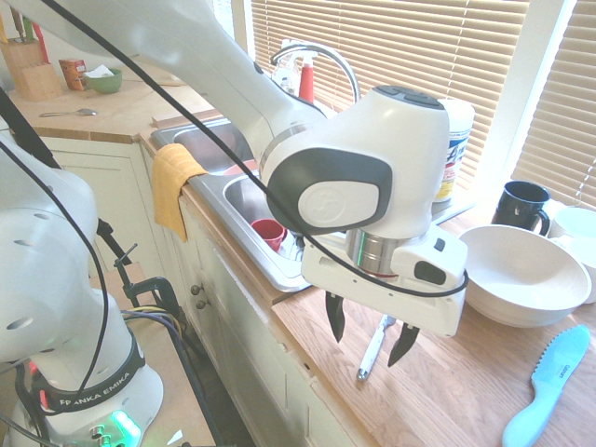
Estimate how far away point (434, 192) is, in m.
0.35
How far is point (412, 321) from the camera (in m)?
0.42
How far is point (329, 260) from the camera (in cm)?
45.2
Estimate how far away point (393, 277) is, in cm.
40.5
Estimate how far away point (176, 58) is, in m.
0.32
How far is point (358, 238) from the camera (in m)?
0.38
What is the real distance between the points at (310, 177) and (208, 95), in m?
0.15
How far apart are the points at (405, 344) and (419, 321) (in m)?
0.05
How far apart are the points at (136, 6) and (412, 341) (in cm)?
42.6
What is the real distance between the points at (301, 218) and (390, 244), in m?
0.10
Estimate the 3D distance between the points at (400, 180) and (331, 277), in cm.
17.5
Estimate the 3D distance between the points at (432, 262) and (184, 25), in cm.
30.1
